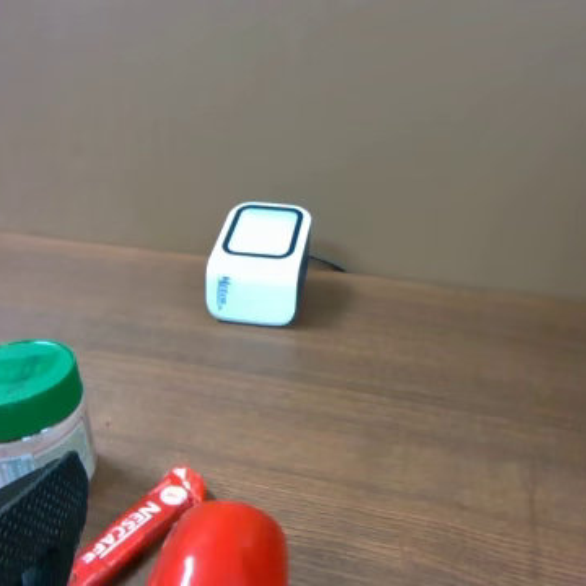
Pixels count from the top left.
Compute the depth of the small green-lidded jar at (12, 389) in camera coordinates. -> 27.7 centimeters
Gripper needs to go left or right to reach the small green-lidded jar at (12, 389)? -> left
